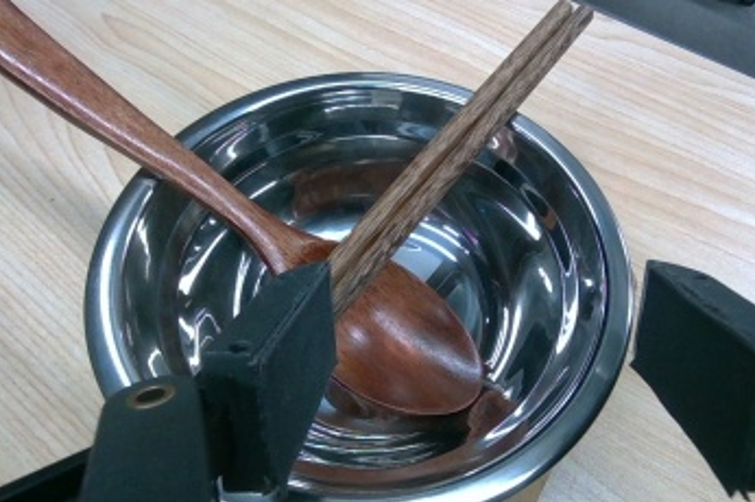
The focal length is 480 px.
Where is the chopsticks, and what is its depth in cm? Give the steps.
Pixel: (454, 147)
Edge pixels: (434, 137), (466, 164)
Span in pixels = sqrt((466 - 434)**2 + (164 - 137)**2) = 42 px
Real span ~ 1.2 cm
Distance = focal length * real span / span in pixels = 480 * 1.2 / 42 = 13.7 cm
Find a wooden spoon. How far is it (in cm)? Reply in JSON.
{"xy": [406, 352], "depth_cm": 13.8}
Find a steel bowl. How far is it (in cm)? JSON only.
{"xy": [553, 230], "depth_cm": 14.4}
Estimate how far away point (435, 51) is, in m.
0.25
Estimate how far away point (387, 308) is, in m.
0.14
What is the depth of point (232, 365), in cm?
6.3
